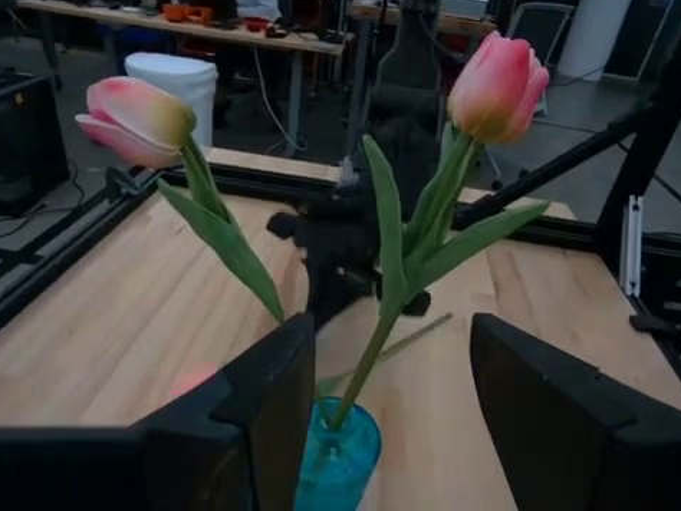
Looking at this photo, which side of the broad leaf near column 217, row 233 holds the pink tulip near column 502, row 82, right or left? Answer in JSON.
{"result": "right"}
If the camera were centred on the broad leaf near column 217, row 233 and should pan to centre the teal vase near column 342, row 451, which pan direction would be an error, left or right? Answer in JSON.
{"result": "left"}
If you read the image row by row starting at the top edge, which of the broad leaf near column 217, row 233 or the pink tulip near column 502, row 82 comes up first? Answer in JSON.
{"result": "the pink tulip"}
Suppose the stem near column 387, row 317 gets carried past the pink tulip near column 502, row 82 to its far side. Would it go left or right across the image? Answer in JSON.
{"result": "right"}
